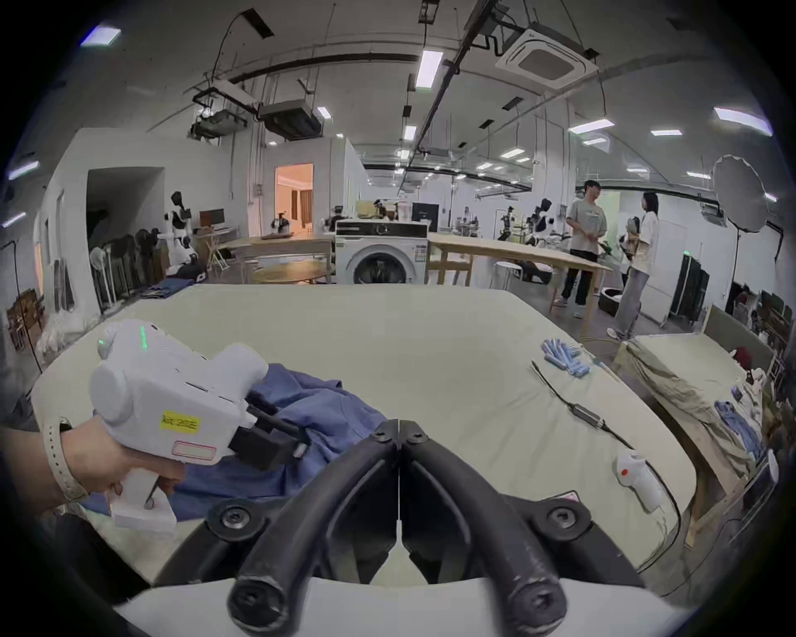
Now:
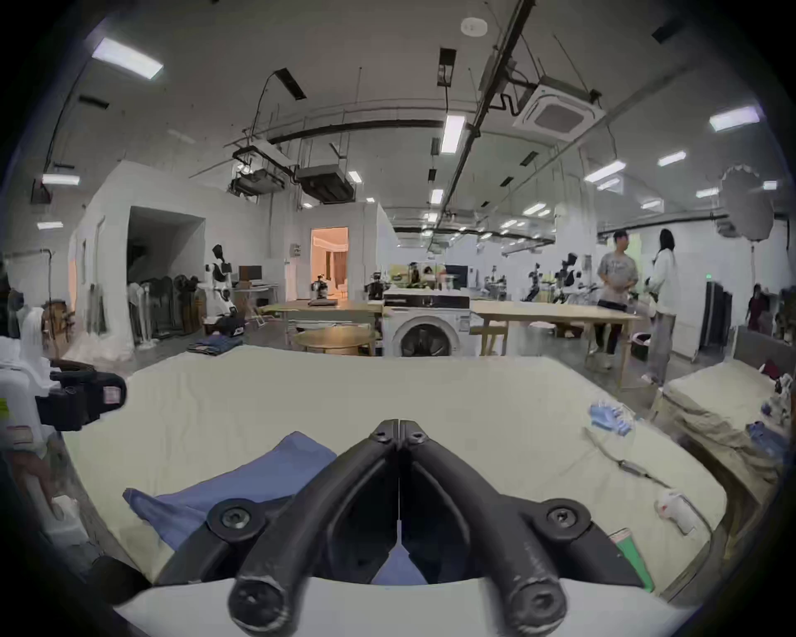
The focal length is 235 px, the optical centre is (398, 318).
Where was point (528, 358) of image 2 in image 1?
[486, 290]
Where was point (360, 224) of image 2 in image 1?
[327, 160]
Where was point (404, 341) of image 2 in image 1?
[358, 270]
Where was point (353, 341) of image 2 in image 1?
[310, 275]
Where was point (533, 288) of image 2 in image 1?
[505, 231]
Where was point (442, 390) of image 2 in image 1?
[382, 314]
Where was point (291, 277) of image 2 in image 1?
[254, 218]
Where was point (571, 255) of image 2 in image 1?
[545, 201]
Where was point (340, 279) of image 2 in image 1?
[307, 218]
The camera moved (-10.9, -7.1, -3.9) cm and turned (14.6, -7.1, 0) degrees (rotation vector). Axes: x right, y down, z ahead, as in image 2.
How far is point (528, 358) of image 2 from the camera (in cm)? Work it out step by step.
Match in image 1: (486, 290)
Lens distortion: too large to triangulate
Depth ≈ 108.2 cm
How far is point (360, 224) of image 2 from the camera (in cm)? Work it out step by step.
Match in image 1: (327, 160)
Lens distortion: too large to triangulate
Depth ≈ 616.8 cm
